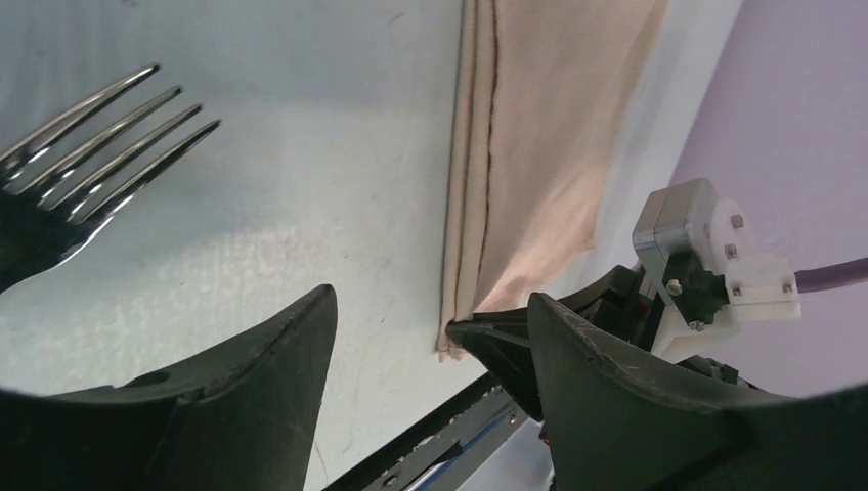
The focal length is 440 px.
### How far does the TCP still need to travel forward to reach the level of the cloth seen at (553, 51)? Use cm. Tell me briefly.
About 18 cm, forward only.

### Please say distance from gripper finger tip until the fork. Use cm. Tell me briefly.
Roughly 11 cm.

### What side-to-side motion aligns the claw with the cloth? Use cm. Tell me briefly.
7 cm to the right, roughly.

